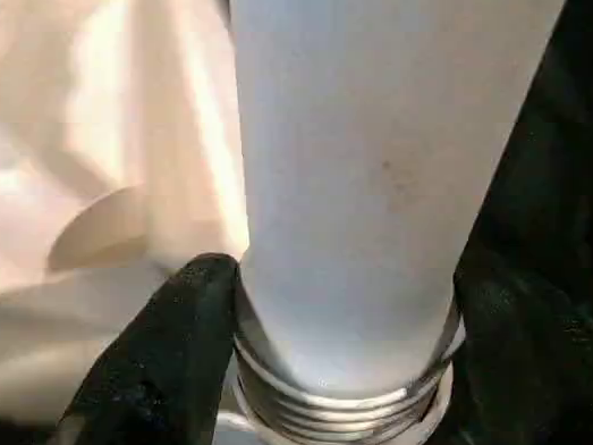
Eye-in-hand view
the corner socket at 338,442 range from camera (cm) = 9.3
the spot at 354,391 range from camera (cm) = 8.6
the spot at 184,296 range from camera (cm) = 8.0
the spot at 395,409 range from camera (cm) = 9.0
the spot at 325,438 range from camera (cm) = 9.3
the spot at 158,329 range from camera (cm) = 7.2
depth reading for the spot at 163,361 (cm) = 6.6
